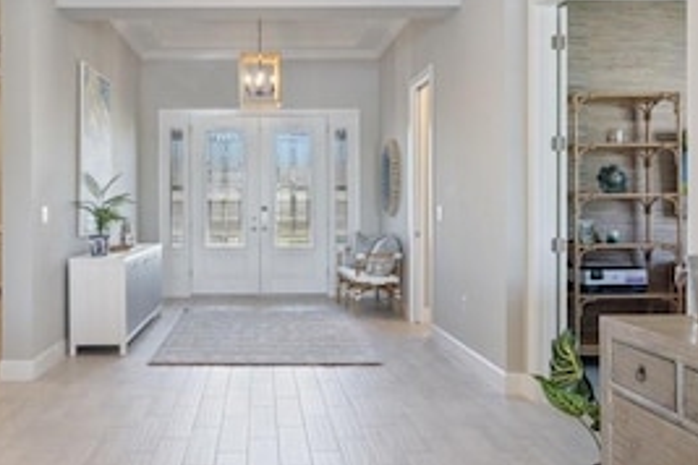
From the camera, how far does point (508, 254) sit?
4.83m

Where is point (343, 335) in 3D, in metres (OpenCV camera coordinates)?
(-0.08, 0.87, 6.60)

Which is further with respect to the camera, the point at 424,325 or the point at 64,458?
the point at 424,325

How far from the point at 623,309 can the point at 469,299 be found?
146cm

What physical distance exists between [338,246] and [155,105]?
2799 millimetres

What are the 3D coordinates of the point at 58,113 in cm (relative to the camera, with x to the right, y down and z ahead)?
(-218, -89, 547)

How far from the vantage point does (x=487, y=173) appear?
5.19 metres

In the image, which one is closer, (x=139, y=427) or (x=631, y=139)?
(x=139, y=427)

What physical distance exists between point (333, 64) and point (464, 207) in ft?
13.4

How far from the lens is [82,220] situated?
20.3 feet

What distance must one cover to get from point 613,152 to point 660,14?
1.13m

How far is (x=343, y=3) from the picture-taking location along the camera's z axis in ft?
18.1

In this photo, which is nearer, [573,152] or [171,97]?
[573,152]

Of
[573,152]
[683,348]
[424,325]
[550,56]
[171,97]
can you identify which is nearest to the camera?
[683,348]

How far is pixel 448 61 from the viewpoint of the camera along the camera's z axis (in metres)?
6.17

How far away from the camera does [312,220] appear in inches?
366

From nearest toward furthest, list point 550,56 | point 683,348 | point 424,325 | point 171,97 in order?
point 683,348 → point 550,56 → point 424,325 → point 171,97

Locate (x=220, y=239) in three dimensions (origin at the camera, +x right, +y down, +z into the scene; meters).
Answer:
(-1.59, 0.07, 9.18)

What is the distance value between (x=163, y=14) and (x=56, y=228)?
180cm

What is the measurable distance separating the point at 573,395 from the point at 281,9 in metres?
3.81

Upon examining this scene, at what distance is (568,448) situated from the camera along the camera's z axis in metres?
3.83

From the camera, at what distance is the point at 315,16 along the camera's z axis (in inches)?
222

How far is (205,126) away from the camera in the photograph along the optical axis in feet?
29.8
